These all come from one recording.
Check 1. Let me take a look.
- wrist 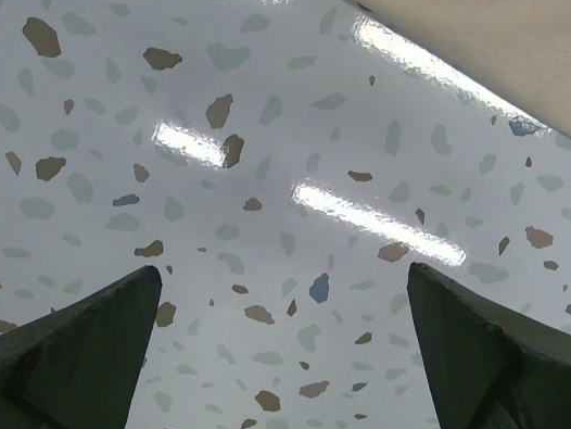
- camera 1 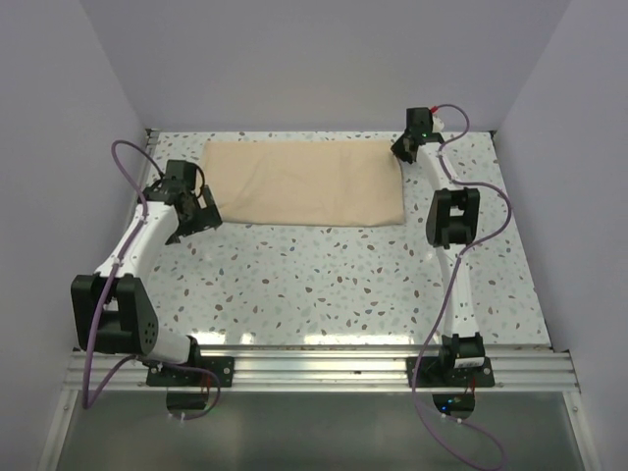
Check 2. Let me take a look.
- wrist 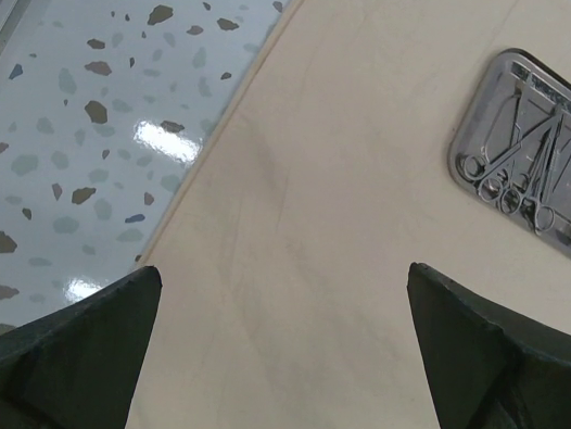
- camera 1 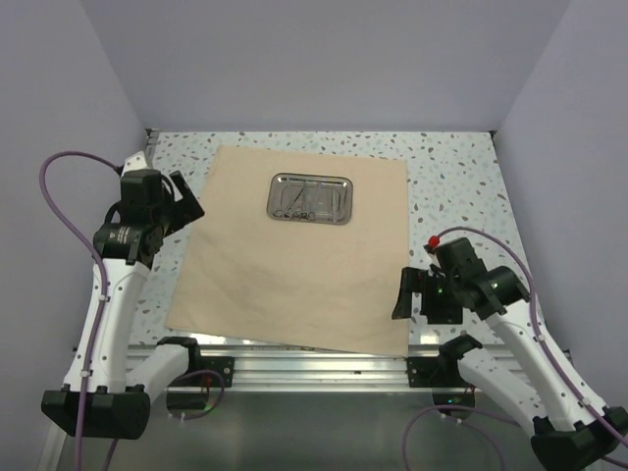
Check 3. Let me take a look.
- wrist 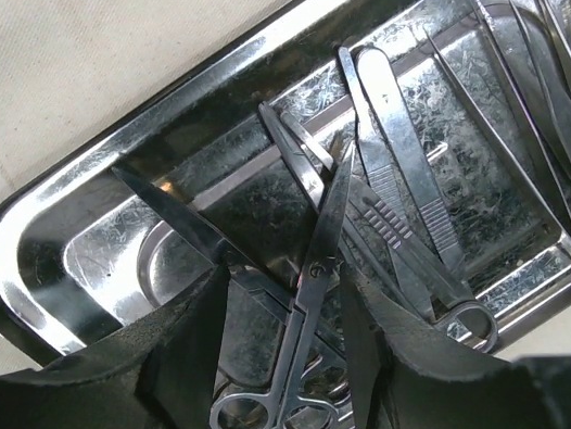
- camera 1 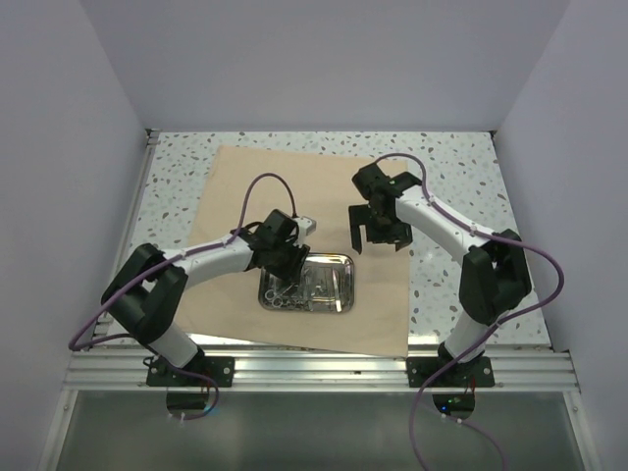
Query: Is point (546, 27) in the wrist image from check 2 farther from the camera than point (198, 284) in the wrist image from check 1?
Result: yes
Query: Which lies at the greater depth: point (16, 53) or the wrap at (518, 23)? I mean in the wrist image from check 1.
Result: point (16, 53)
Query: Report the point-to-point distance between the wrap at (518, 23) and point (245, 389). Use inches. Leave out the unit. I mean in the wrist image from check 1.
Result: 11.0
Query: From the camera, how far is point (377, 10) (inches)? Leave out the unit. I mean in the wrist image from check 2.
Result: 16.1
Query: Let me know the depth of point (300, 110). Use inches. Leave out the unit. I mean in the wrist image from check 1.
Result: 9.1
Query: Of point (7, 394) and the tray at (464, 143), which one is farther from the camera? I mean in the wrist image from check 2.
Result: tray at (464, 143)
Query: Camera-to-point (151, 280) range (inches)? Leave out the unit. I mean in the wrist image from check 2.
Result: 5.6
